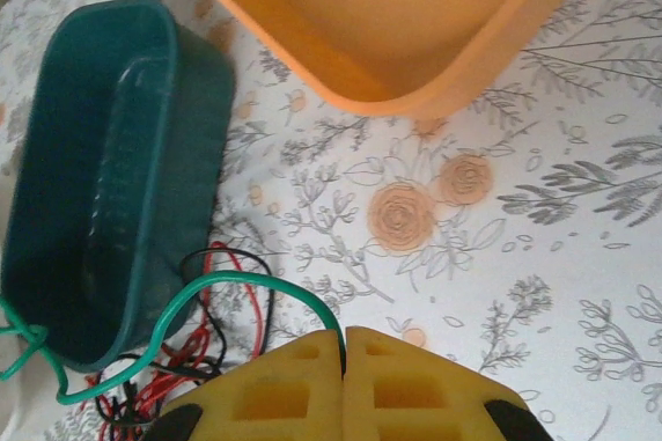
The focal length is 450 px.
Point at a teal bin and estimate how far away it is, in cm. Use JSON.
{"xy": [131, 116], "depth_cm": 38.8}
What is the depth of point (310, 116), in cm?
29.1
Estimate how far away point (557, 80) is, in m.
0.216
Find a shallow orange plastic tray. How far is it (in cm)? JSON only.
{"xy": [404, 46], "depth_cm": 25.7}
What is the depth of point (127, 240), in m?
0.373
